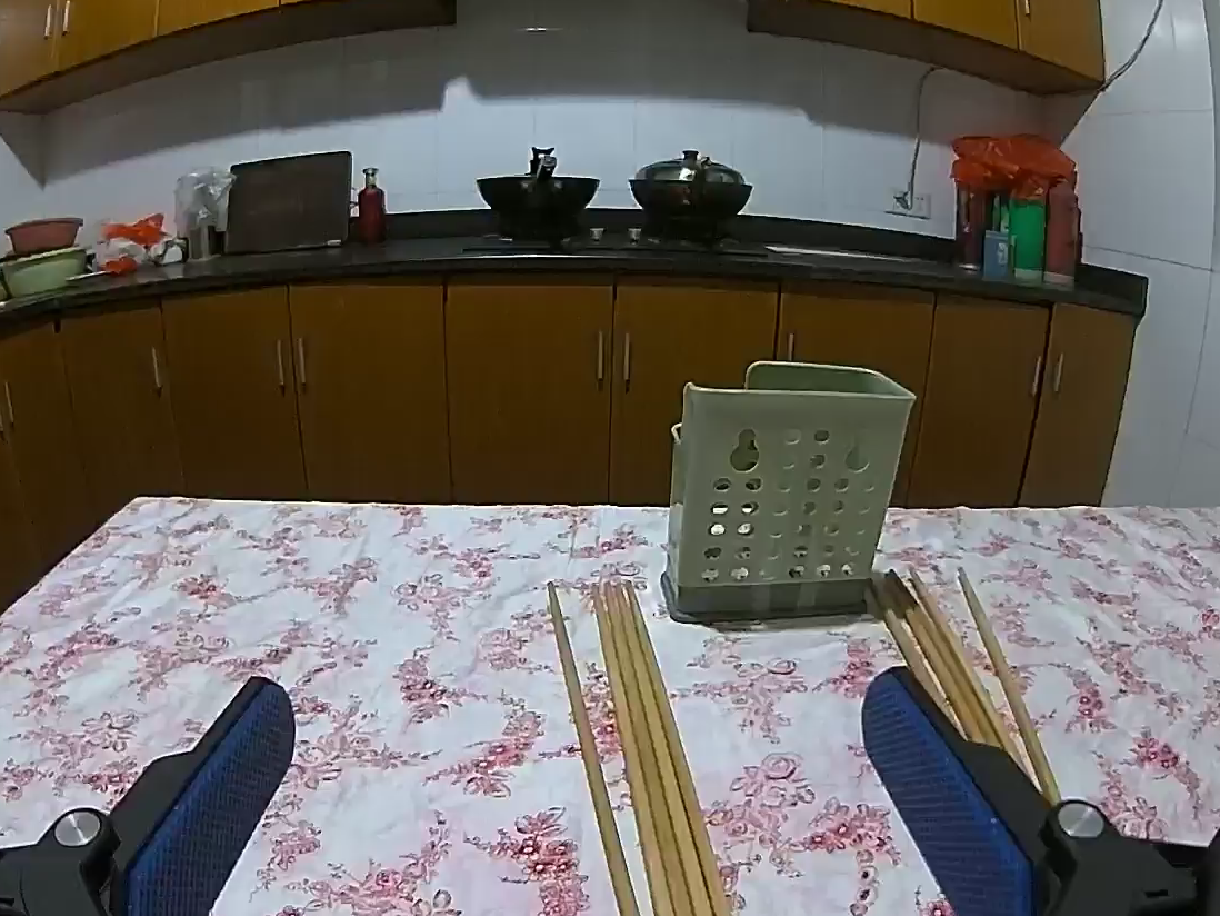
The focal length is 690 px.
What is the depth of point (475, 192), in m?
1.93
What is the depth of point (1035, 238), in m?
1.72
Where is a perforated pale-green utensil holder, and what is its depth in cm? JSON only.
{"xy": [788, 459], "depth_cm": 36.8}
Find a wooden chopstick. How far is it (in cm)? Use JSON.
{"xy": [578, 705], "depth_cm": 33.1}
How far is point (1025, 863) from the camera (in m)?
0.06
